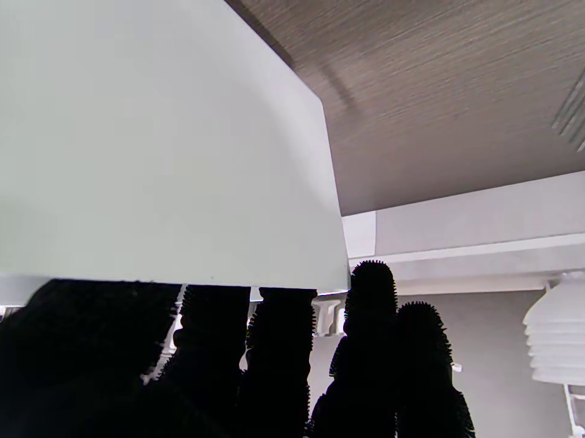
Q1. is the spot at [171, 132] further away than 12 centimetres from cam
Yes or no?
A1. No.

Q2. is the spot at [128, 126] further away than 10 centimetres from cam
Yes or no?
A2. No.

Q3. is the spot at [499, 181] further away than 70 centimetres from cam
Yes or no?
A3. No.

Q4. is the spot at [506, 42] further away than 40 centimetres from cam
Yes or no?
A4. No.

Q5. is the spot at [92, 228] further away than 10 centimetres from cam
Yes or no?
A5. No.

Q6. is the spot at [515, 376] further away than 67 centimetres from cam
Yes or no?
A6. No.

